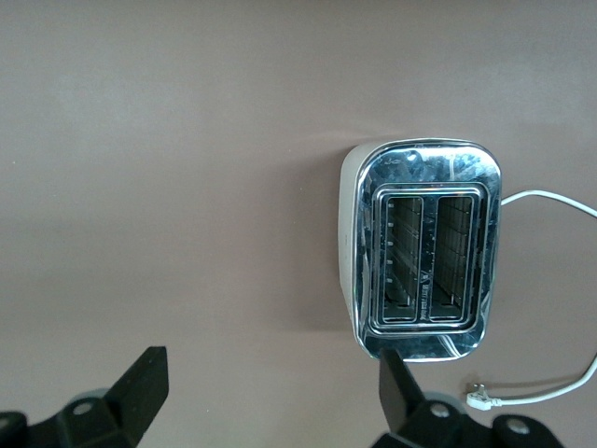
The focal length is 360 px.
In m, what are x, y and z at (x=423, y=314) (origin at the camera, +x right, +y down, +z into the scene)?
(0.135, 0.098, 0.398)

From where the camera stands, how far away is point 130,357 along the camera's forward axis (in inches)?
23.87

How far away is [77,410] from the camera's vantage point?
10.2 cm

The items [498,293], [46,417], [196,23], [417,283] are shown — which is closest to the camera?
[417,283]

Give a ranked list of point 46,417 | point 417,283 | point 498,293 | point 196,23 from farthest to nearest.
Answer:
point 46,417, point 498,293, point 196,23, point 417,283

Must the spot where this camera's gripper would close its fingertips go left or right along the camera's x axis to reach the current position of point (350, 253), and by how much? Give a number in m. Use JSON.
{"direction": "right", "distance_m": 0.066}

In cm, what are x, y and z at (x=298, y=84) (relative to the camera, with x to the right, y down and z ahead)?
(-0.3, -20.1, 51.3)

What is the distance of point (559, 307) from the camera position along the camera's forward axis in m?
0.589

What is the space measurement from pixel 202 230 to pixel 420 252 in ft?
1.086

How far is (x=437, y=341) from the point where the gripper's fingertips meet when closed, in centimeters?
29.4

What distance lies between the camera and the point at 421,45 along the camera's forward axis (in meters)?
0.502

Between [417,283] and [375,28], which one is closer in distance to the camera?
[417,283]

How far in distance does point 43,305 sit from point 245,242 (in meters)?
0.352

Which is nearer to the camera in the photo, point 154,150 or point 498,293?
point 154,150

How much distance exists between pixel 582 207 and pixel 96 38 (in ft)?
2.490

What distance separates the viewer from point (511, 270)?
0.575 m

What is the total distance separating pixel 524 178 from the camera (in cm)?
54.3

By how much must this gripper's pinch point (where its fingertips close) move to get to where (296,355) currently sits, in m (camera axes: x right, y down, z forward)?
(0.003, 0.158, 0.443)

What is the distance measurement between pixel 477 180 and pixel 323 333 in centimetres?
35.5

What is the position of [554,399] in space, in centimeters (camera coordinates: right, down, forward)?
(44.5, 30.6, 62.7)

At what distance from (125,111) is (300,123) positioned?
255 millimetres

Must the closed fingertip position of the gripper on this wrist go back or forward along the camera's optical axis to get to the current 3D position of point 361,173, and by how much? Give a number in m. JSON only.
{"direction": "forward", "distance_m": 0.202}

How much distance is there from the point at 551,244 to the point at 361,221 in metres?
0.385

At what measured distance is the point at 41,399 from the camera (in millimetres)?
623

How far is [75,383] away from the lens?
616 mm

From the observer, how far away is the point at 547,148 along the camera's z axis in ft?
1.750
